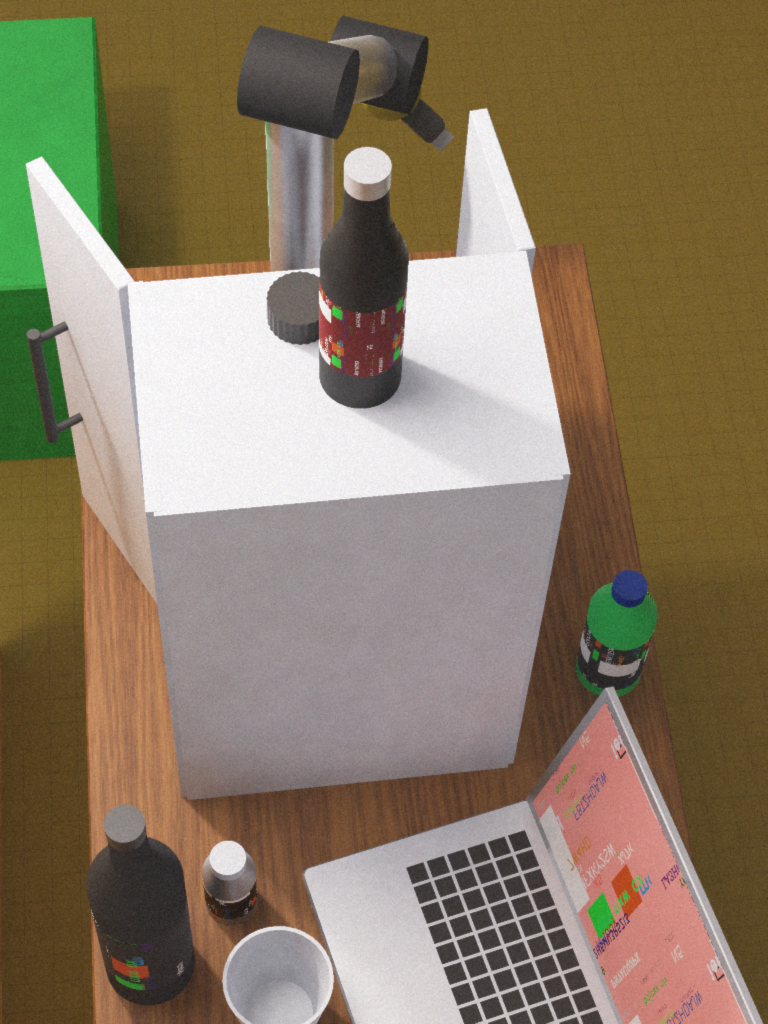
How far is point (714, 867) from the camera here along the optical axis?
9.155ft

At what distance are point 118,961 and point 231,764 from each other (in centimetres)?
20.8

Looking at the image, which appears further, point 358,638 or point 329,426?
point 358,638

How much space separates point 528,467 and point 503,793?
492 mm

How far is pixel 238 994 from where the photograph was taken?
1772mm

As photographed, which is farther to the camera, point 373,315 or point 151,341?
point 151,341

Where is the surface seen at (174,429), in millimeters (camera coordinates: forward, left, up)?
(1521, 149, 59)

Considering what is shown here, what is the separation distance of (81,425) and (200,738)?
1.033ft

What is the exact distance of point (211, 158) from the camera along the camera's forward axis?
3.38 metres

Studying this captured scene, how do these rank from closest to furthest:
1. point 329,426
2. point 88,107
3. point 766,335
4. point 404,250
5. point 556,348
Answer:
point 404,250 < point 329,426 < point 556,348 < point 88,107 < point 766,335

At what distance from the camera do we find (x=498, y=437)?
152.5 cm

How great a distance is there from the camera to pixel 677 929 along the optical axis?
1691mm

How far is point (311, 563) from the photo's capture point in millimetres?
1567

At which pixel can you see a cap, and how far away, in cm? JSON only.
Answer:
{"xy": [294, 308], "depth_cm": 154.8}

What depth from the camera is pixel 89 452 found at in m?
1.94

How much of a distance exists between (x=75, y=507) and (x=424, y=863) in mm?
1309

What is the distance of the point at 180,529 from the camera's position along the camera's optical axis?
1503mm

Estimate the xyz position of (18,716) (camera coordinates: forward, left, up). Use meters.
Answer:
(2.872, 0.491, -0.275)
